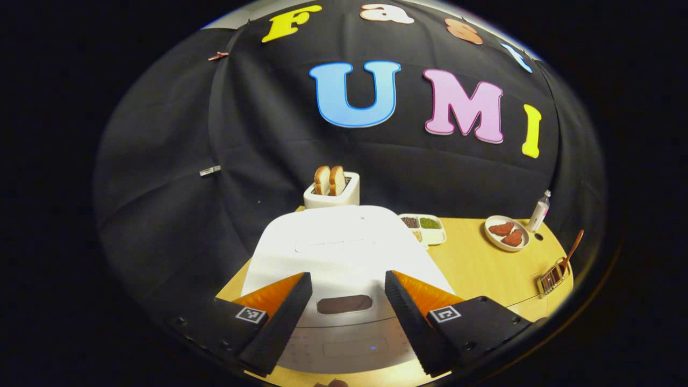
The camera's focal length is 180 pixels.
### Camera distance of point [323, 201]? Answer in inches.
18.2 in

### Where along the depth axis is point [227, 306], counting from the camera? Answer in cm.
6.1 cm

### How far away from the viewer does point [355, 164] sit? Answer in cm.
62.1 cm

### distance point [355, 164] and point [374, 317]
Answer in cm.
56.5 cm

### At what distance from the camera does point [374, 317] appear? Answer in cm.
12.7 cm

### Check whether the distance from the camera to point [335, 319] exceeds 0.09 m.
yep

